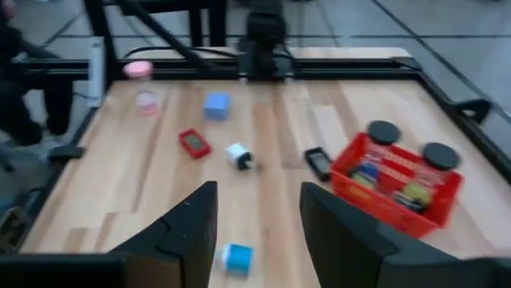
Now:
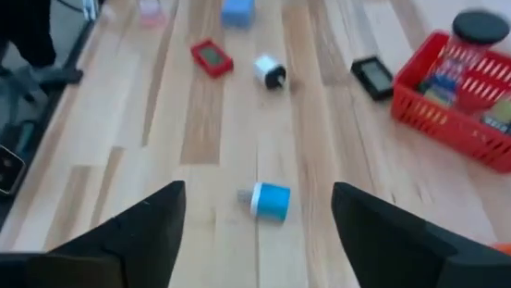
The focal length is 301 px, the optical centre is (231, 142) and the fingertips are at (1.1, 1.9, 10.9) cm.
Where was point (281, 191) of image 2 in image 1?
[246, 250]
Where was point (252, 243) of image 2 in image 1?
out of view
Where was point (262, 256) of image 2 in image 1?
out of view
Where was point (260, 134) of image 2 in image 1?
[231, 205]
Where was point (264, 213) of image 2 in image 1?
[232, 268]
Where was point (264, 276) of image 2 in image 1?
out of view
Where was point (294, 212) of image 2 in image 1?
[256, 266]
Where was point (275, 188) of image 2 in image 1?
[241, 248]
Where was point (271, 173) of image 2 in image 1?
[238, 236]
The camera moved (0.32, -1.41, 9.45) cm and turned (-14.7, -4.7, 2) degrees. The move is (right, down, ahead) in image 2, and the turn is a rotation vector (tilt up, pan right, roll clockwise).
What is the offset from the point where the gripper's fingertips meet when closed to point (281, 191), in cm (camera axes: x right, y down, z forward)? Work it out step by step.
Match in image 1: (246, 250)
Lens distortion: small
Corrected for the turn = (246, 250) rotated by (14.7, 4.7, -2) degrees = (272, 168)
Shift in y = 168 − 191 = -23 px
Pixels from centre = 168 − 142 = 26 px
Depth = (focal length × move down − pixels from centre × move ahead) ÷ shift = (301 × (-1.41) − 26 × 9.45) ÷ (-23) = (-424.41 − 245.7) ÷ (-23) = -670.11 ÷ (-23) = 29.1 cm
Right of the camera = (x − centre x) × depth ÷ focal length = (281 − 231) × 29.1 ÷ 301 = 4.8 cm
Down from the camera = (y − centre y) × depth ÷ focal length = (191 − 142) × 29.1 ÷ 301 = 4.7 cm
Offset = (right, down, depth) − fingertips = (4.8, 4.7, 29.1) − (1.1, 1.9, 10.9) = (3.7, 2.8, 18.2) cm
Is that point where the fingertips would close? no
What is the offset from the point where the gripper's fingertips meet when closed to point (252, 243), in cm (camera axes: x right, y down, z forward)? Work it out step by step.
Match in image 1: out of view, so can't triangulate
Depth by eye ≈ 29.1 cm
Right of the camera = (x − centre x) × depth ÷ focal length = (252 − 231) × 29.1 ÷ 301 = 2.0 cm
Down from the camera = (y − centre y) × depth ÷ focal length = (243 − 142) × 29.1 ÷ 301 = 9.8 cm
Offset = (right, down, depth) − fingertips = (2.0, 9.8, 29.1) − (1.1, 1.9, 10.9) = (0.9, 7.9, 18.2) cm
Is that point where the fingertips would close? no
